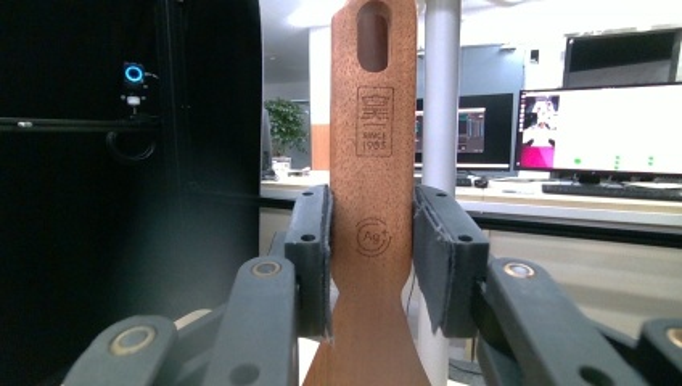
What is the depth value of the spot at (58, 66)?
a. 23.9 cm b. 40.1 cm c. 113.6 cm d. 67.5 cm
c.
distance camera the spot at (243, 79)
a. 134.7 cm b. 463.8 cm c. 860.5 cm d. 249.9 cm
a.
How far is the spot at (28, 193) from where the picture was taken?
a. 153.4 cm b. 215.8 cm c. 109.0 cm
c.
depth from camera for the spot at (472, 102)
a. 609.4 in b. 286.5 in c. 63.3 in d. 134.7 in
c.
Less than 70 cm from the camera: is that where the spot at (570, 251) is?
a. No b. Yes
a.
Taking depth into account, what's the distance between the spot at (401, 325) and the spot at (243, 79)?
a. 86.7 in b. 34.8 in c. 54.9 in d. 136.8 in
c.
